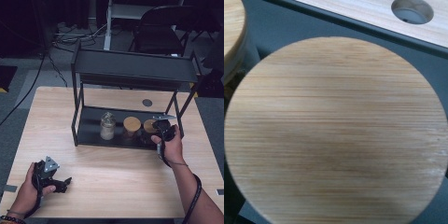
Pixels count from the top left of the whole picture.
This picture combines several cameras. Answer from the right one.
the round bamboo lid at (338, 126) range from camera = 6 cm.
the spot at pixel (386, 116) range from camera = 6 cm.
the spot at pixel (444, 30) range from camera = 23 cm.
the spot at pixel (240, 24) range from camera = 8 cm.
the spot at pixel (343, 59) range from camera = 7 cm.
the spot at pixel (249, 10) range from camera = 21 cm.
